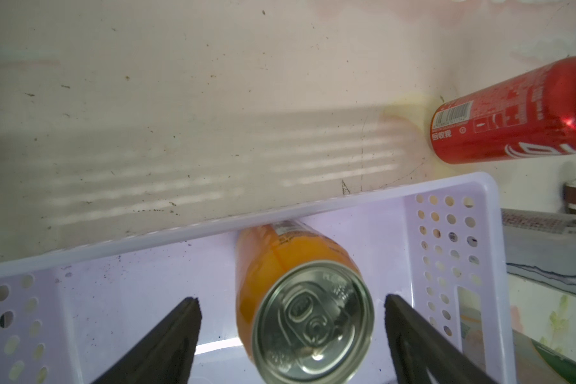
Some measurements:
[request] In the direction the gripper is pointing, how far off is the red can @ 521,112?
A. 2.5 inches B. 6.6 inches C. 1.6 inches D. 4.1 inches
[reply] D
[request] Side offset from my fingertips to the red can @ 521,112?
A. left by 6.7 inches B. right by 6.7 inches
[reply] B
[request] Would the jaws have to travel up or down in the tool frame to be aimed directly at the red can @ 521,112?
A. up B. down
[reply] A
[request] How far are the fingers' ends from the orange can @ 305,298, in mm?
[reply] 10 millimeters
